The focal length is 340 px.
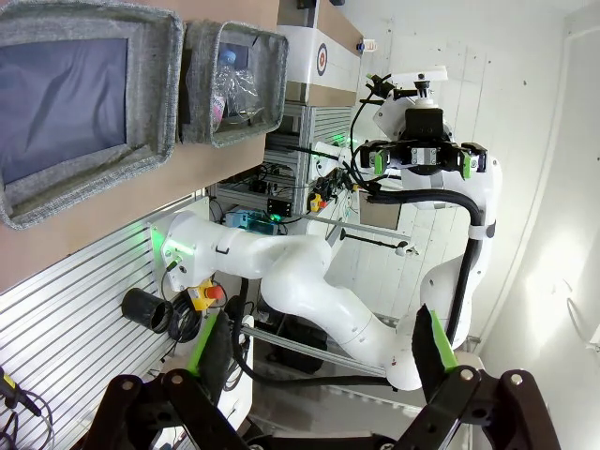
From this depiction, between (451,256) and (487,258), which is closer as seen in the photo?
(487,258)

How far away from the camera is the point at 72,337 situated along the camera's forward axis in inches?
22.14

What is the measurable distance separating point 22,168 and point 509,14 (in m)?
3.71

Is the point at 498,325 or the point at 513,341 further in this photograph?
the point at 498,325

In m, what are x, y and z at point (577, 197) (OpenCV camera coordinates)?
(2.181, -0.260, 2.084)

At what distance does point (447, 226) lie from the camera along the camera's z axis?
3.30m

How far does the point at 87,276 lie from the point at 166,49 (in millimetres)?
465

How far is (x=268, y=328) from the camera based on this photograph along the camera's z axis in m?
2.92

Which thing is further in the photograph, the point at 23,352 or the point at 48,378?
the point at 48,378

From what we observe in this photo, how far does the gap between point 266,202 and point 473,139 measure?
2.24 metres

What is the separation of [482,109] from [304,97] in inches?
84.98

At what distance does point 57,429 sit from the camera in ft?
1.67

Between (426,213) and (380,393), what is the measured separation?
187.2 cm

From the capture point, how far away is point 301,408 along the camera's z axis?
9.514 feet

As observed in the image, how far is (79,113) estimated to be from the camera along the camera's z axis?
35.2 cm

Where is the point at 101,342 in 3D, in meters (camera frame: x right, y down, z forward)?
(-0.462, 0.258, 0.652)

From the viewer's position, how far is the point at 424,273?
3600 millimetres

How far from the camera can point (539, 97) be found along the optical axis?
100.77 inches

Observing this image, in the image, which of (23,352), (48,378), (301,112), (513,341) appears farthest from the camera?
(513,341)

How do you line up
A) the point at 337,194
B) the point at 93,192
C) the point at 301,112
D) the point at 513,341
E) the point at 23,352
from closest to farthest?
the point at 93,192, the point at 23,352, the point at 301,112, the point at 337,194, the point at 513,341

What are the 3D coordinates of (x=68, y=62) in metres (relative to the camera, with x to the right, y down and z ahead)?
(-0.287, -0.204, 0.307)

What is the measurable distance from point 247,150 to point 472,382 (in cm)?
80.8

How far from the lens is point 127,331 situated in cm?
74.0
